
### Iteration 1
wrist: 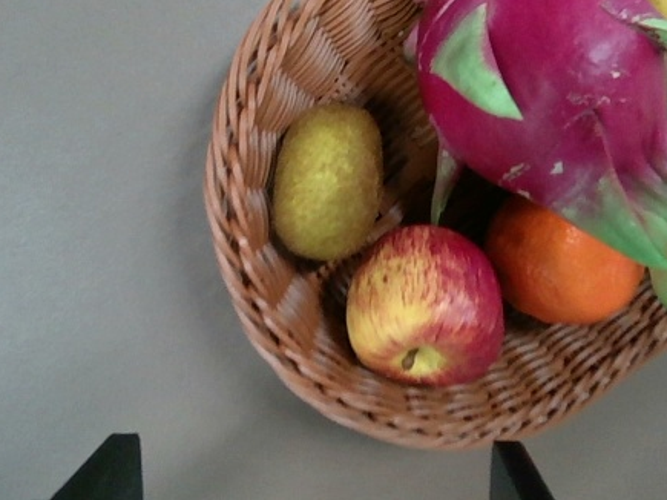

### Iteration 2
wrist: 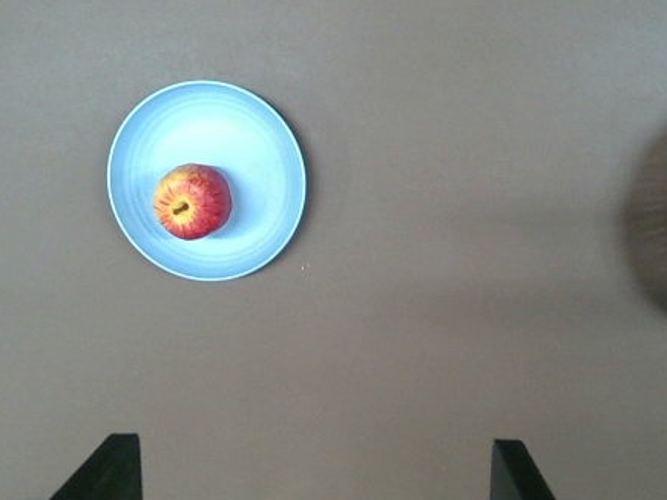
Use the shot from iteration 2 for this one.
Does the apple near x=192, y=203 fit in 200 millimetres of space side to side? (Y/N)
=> Y
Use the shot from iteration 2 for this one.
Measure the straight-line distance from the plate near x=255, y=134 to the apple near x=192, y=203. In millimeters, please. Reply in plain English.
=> Between the plate near x=255, y=134 and the apple near x=192, y=203, the distance is 100 millimetres.
